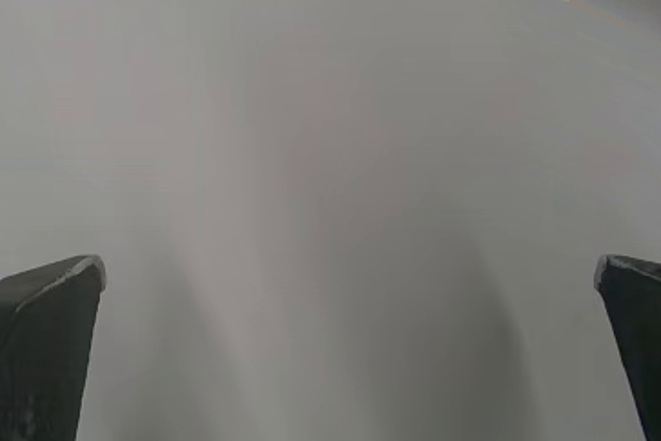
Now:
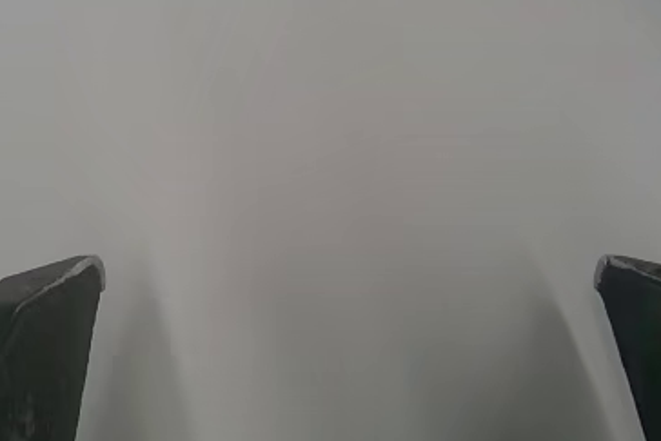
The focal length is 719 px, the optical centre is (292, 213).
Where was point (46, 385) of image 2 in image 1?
on the gripper
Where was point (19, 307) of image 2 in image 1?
on the gripper
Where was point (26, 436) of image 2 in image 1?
on the gripper
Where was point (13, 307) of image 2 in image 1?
on the gripper
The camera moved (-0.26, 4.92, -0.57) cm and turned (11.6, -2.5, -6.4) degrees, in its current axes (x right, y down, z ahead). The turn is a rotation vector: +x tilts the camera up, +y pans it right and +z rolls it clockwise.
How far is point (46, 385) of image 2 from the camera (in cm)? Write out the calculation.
Match in image 1: it moves with the camera, so can't triangulate
Depth by eye ≈ 7.8 cm
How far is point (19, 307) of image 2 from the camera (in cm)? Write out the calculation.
Match in image 1: it moves with the camera, so can't triangulate
Depth by eye ≈ 7.4 cm
